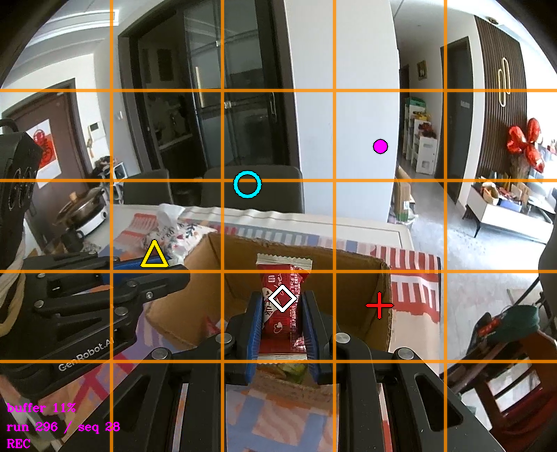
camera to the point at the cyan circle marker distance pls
It's about 67.2cm away.

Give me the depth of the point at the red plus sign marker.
I'd estimate 20.7cm.

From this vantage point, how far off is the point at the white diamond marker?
Close to 11.0cm.

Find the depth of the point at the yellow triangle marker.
It's roughly 47.7cm from the lens.

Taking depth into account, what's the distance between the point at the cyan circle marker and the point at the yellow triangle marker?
Estimated: 36.3cm.

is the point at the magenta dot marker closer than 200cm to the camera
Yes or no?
yes

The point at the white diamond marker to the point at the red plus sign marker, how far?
The distance is about 15.0cm.

